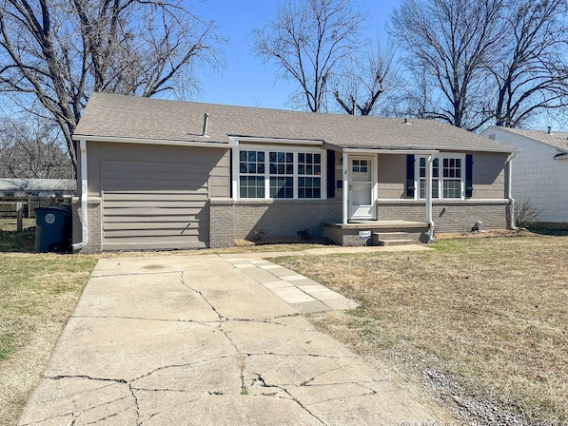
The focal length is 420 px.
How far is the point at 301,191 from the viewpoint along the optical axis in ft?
41.9

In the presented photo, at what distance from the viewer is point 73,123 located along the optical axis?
19357 millimetres

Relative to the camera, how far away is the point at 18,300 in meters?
5.60

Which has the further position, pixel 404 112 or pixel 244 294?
pixel 404 112

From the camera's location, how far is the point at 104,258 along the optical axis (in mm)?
9596

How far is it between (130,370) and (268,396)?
1.23 metres

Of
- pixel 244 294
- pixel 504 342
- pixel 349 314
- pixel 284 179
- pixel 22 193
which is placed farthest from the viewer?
pixel 22 193

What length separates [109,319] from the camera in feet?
15.8

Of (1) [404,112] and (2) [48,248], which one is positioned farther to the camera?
(1) [404,112]

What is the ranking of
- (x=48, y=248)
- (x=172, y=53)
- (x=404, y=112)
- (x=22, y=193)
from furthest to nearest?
(x=22, y=193) → (x=404, y=112) → (x=172, y=53) → (x=48, y=248)

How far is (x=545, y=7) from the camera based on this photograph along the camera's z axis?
2618 cm

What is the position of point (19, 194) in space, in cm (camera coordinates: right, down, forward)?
(-2371, -166, 3792)

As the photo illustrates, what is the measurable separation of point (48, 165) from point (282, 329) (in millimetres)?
43201

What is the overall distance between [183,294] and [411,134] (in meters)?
11.7

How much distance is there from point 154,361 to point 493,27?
101 ft

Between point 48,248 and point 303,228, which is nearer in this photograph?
point 48,248

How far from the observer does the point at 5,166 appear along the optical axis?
150ft

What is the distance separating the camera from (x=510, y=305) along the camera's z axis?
5.37 metres

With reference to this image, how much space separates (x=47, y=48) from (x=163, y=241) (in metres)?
13.5

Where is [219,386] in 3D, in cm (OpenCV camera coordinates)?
(-48, 129, 313)

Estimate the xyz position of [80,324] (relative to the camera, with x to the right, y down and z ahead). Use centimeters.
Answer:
(-224, 123, 464)

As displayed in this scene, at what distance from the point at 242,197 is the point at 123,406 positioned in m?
9.45

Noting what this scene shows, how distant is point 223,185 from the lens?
11.6 m
